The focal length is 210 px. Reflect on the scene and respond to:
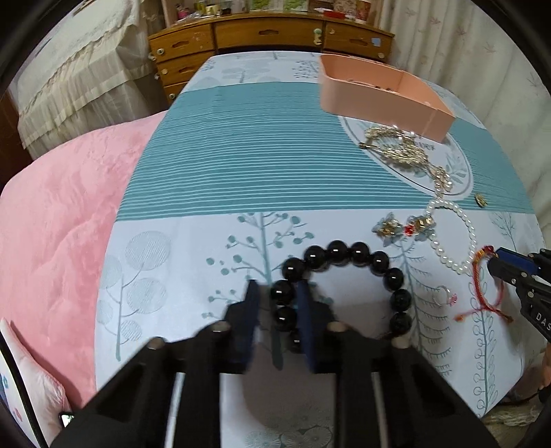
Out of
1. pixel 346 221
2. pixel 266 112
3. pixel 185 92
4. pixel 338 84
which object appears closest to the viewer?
pixel 346 221

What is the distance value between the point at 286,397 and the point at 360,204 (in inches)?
5.83

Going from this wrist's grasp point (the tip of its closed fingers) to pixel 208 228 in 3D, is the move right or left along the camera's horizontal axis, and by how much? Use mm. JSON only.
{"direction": "left", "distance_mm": 48}

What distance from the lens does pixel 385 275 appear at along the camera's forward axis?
0.126 meters

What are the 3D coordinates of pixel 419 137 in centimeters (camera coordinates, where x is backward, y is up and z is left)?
(-20.6, 12.5, -18.8)

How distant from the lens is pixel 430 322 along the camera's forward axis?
0.115 m

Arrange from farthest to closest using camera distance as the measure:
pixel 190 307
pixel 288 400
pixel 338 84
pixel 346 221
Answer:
1. pixel 338 84
2. pixel 346 221
3. pixel 190 307
4. pixel 288 400

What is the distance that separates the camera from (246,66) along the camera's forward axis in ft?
0.971

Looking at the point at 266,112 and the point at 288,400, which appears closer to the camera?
the point at 288,400

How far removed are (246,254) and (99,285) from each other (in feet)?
0.429

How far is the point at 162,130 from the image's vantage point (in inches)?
8.29

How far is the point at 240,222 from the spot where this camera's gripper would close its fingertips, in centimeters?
5.3

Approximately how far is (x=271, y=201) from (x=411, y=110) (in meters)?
0.206

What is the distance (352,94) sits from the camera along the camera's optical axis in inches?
7.27

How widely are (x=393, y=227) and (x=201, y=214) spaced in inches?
5.79

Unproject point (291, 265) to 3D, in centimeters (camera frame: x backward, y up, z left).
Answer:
(-12.6, -1.9, -1.0)

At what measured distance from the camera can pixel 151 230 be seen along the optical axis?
15.0 centimetres

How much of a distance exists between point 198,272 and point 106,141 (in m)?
0.577

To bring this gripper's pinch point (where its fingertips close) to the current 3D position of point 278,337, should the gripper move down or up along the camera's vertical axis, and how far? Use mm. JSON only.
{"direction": "down", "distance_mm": 27}

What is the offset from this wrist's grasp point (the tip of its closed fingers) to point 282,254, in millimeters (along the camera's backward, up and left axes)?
(-10, 21, -6)

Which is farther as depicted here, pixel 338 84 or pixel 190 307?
pixel 338 84

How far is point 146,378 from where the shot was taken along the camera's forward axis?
0.153 feet

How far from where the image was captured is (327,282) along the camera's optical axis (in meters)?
0.132

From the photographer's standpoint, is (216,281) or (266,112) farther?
(266,112)

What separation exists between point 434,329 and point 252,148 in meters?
0.218

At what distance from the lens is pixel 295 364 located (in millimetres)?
109

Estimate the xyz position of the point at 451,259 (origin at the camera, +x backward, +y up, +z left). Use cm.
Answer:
(-13.5, -2.2, -15.3)
